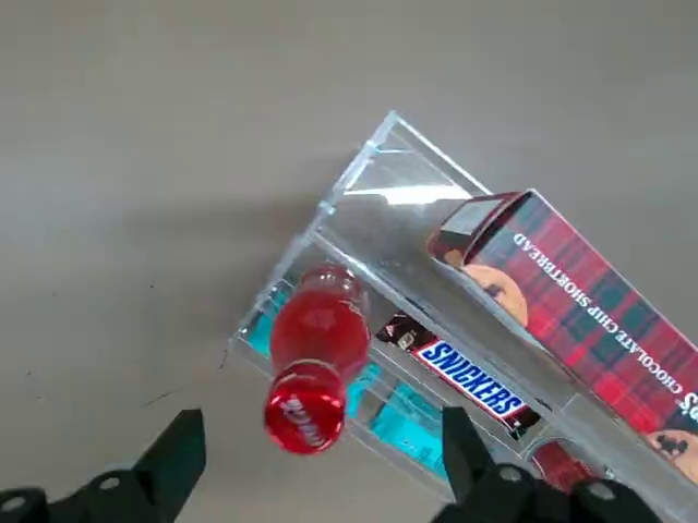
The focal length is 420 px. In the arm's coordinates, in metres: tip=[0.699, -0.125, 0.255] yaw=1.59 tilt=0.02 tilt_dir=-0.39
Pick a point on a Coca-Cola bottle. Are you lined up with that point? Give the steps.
Coca-Cola bottle: at (313, 351)
Going straight down, the gripper lands at: (327, 411)
Gap right in the image ~ -0.008 m
Gap up in the image ~ 0.013 m
Image right, in the arm's axes = (cos(yaw), sin(yaw)) = (cos(1.59), sin(1.59)) = (-0.019, 1.000)
Image up, in the arm's axes = (-sin(yaw), cos(yaw)) = (-1.000, -0.019)
Move = gap right * image right + gap up * image up = -0.008 * (-0.019, 1.000) + 0.013 * (-1.000, -0.019) = (-0.013, -0.008) m
Goal = tip + move = (0.699, -0.125) + (-0.013, -0.008) = (0.686, -0.133) m
Distance to move = sqrt((-0.013)**2 + (-0.008)**2) = 0.015 m
Lined up (within 0.02 m)? 0.015 < 0.02, so yes
